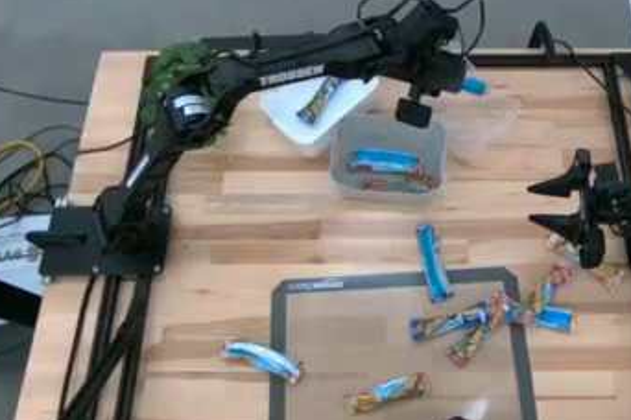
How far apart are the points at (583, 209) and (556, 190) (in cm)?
5.4
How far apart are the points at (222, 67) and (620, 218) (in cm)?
59.9
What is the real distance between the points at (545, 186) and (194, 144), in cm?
51.9
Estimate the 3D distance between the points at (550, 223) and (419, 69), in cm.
30.6
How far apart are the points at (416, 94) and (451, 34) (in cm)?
11.3
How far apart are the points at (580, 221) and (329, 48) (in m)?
0.430
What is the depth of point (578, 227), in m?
0.836
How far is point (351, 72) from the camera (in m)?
0.817
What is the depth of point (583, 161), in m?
0.900
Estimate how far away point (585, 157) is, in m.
0.904
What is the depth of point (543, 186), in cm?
90.7
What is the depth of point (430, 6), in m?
0.847
